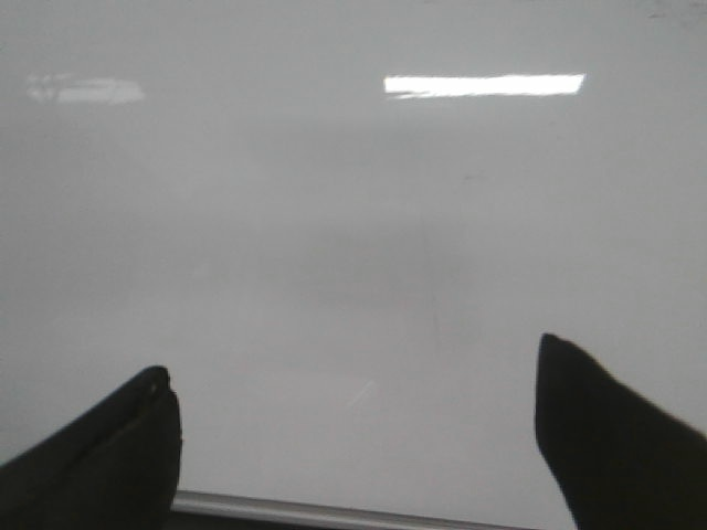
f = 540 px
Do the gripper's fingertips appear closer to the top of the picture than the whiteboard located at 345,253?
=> no
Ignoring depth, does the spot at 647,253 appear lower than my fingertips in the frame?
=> no
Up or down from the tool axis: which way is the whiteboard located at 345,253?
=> down
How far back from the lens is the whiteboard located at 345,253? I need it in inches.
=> 13.6
